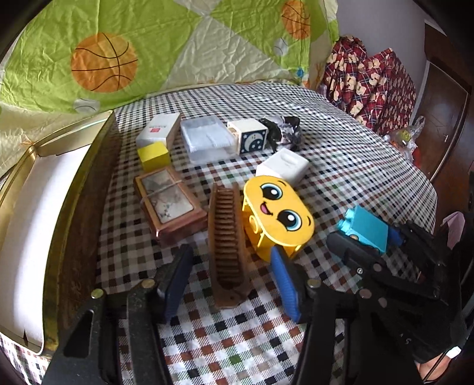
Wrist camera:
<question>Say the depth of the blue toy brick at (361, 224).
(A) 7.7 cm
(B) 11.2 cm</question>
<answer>B</answer>
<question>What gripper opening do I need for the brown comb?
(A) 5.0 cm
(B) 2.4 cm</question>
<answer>B</answer>
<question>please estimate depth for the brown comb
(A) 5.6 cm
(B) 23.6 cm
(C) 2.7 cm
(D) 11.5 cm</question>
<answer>D</answer>
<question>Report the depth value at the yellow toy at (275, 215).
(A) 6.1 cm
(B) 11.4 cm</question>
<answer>B</answer>
